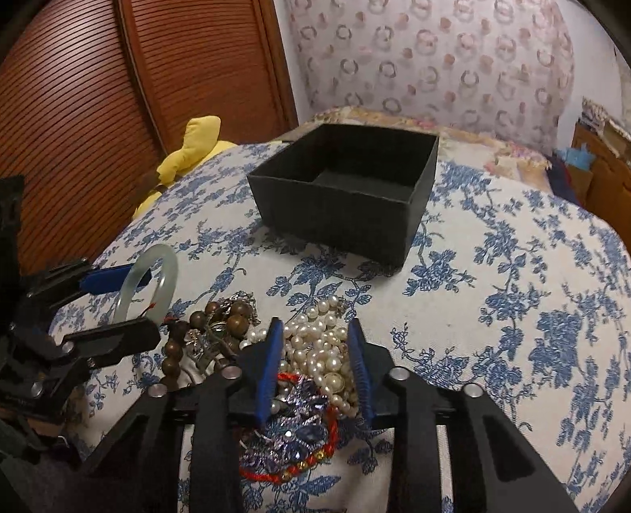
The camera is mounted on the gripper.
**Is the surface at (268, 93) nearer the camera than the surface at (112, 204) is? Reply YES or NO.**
NO

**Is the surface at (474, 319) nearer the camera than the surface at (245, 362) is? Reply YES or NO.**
NO

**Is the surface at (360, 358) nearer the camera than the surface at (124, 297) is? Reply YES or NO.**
YES

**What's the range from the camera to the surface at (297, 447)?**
9.2 cm

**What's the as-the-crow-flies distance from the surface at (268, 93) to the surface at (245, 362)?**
136.0 cm

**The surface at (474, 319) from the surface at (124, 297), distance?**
23.8 cm

